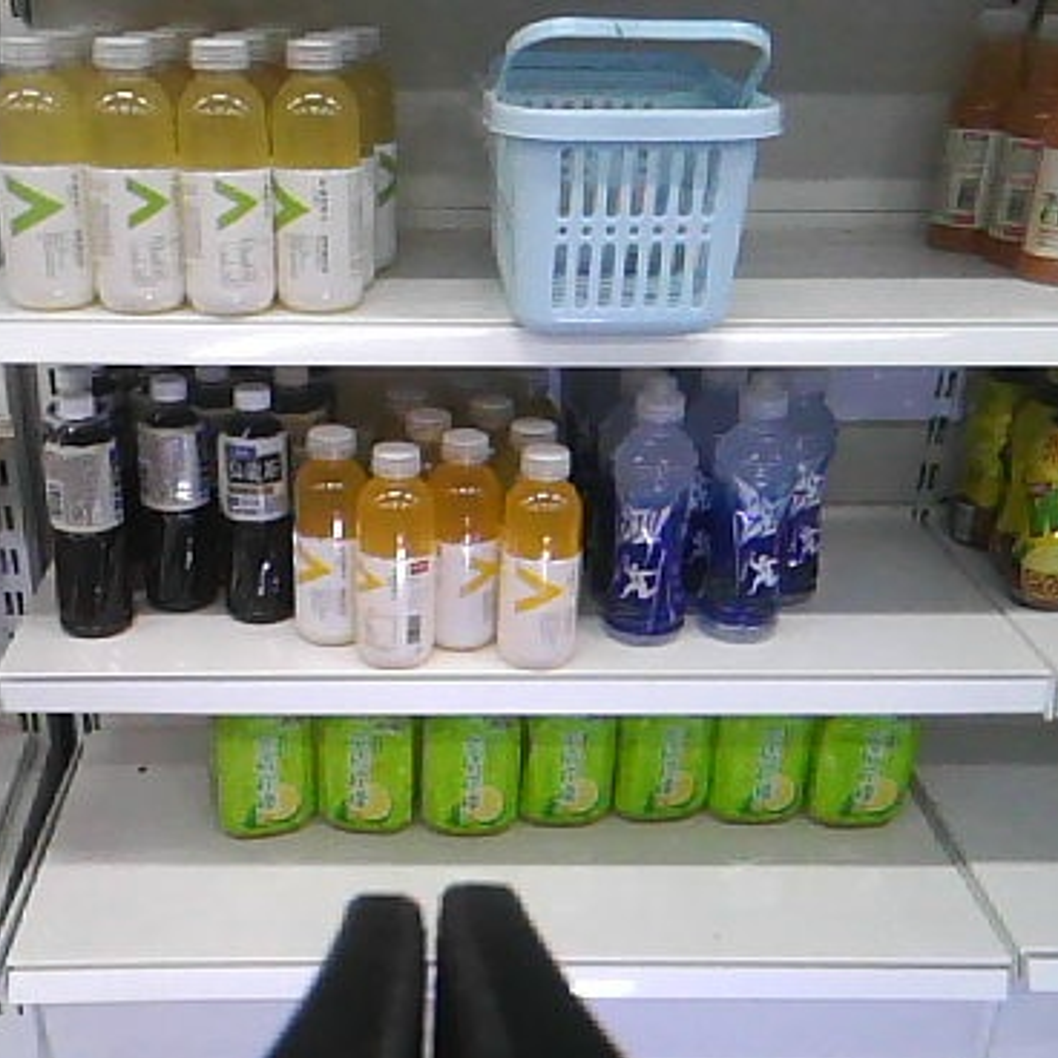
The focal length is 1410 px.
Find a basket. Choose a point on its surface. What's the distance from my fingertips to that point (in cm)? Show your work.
Where the fingertips would meet: at (426, 991), depth ≈ 12.0 cm
Basket: at (622, 142), depth ≈ 94.2 cm
Forward = object depth - fingertip depth = 94.2 - 12.0 = 82.2 cm
Right of the fingertips ≈ 13.2 cm
Down from the fingertips ≈ -35.9 cm
Distance = √(forward² + right² + down²) = √(82.2² + 13.2² + (-35.9)²) = 90.7 cm
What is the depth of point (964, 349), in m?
1.064
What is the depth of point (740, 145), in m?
0.952
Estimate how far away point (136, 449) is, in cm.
123.7
